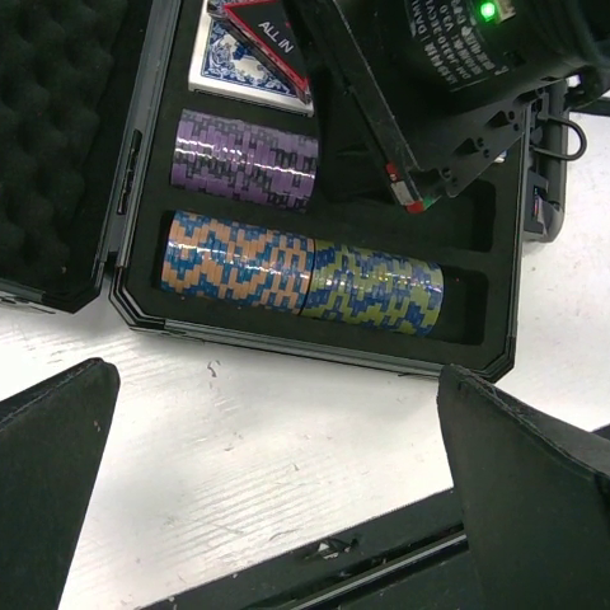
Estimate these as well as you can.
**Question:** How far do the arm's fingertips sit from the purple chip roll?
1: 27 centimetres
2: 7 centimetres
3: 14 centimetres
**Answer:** 3

